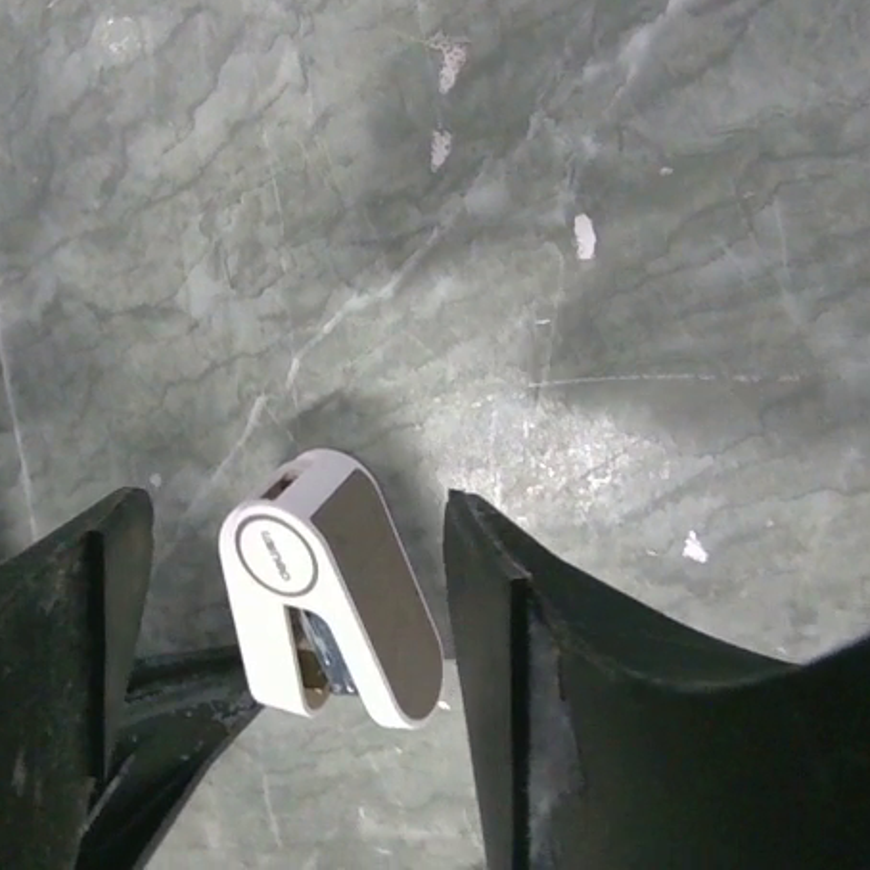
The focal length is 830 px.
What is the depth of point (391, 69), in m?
0.157
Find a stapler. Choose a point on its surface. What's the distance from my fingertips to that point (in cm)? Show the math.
Where the fingertips would meet: at (297, 511), depth ≈ 14.9 cm
Stapler: at (328, 606), depth ≈ 18.0 cm
Ahead = object depth − fingertip depth = 18.0 − 14.9 = 3.1 cm
Right of the fingertips ≈ 0.6 cm
Down from the fingertips ≈ 2.5 cm
Straight-line distance = √(ahead² + right² + down²) = √(3.1² + 0.6² + 2.5²) = 4.0 cm
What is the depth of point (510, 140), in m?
0.152
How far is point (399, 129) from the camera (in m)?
0.160
